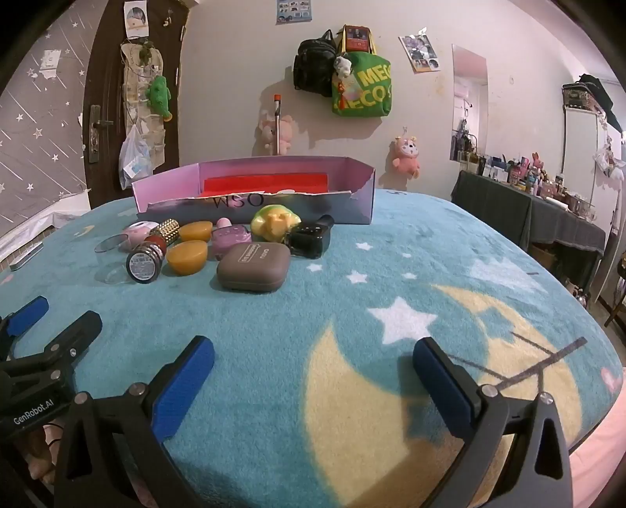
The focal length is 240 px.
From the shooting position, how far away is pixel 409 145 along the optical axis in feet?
3.77

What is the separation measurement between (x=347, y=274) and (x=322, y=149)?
1.29 metres

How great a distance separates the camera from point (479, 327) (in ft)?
0.40

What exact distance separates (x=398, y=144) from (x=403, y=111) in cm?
23.2

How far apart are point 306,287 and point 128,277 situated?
0.526ft

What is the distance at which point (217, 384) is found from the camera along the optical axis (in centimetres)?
9.4

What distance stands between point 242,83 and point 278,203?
4.451 feet

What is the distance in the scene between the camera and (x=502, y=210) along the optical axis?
0.88 m

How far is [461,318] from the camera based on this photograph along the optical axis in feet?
0.43

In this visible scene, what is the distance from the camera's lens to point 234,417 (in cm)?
8.1

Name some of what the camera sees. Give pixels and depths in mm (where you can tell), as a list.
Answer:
- brown case (253, 267): 153 mm
- green-yellow toy (273, 222): 206 mm
- glitter jar (144, 263): 156 mm
- black block (310, 236): 195 mm
- cluttered dark table (548, 206)
- open purple box (250, 203): 253 mm

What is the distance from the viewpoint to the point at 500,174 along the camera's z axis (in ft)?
3.68

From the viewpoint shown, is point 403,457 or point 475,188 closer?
point 403,457

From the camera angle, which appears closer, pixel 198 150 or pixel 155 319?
pixel 155 319

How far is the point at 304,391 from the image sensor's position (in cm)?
9.4

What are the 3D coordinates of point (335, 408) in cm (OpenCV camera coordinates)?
(0.9, 5.6, 8.7)

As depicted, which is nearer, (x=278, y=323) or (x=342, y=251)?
(x=278, y=323)

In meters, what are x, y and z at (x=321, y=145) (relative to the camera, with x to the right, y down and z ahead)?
(0.043, -0.725, 1.255)
